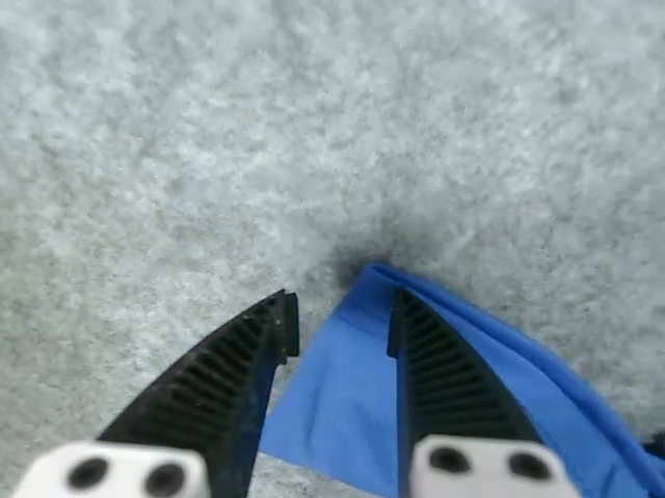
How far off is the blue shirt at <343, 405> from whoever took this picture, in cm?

16.0 cm.

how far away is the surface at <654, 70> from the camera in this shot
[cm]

9.9 cm.

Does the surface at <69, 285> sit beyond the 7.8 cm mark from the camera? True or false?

True.

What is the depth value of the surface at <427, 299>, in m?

0.134 m.

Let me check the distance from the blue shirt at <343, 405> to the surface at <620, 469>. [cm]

9.2 cm.

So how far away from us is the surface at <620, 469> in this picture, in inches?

6.0 in.

